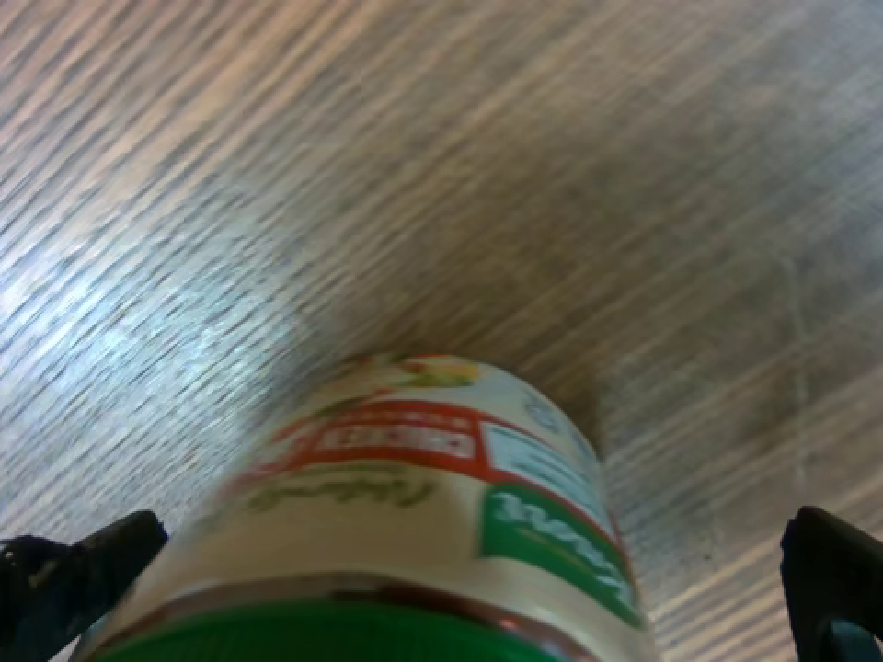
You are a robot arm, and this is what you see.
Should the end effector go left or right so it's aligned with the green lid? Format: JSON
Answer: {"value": "left"}
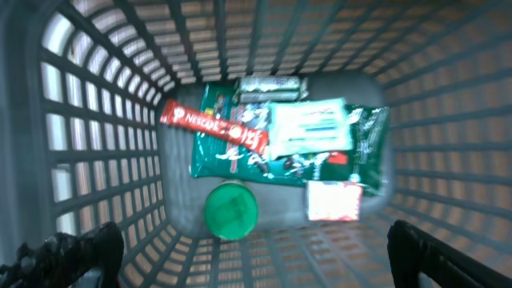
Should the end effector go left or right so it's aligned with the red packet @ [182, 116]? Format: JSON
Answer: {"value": "left"}
